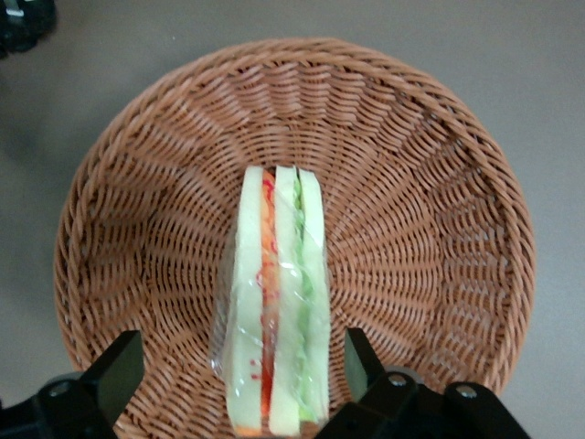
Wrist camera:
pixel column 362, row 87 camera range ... 21.6 centimetres
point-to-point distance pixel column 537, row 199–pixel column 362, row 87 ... 17.1 centimetres
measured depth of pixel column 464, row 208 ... 23.6 centimetres
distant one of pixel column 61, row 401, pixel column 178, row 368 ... pixel column 178, row 368
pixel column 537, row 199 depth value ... 27.3 centimetres
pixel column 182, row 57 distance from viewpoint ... 25.4 centimetres
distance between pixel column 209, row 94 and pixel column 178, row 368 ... 19.2 centimetres
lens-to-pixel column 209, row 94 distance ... 21.4 centimetres
